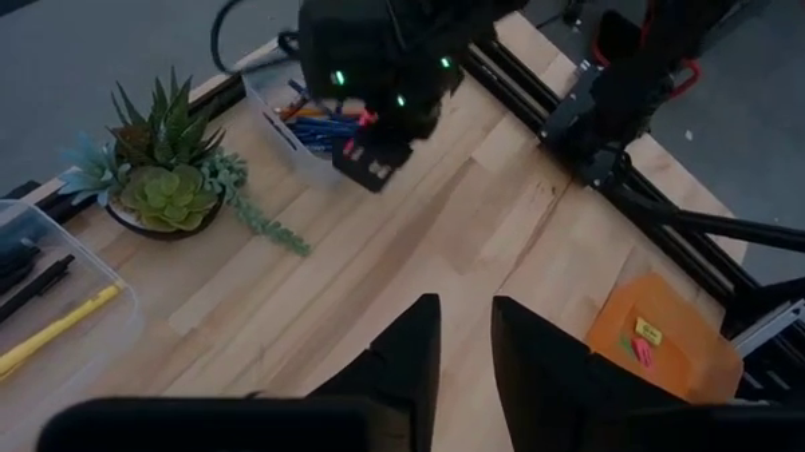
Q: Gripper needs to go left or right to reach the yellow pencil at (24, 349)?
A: left
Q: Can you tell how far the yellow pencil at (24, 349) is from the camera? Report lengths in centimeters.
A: 35.9
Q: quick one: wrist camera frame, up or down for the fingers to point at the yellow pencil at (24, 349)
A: down
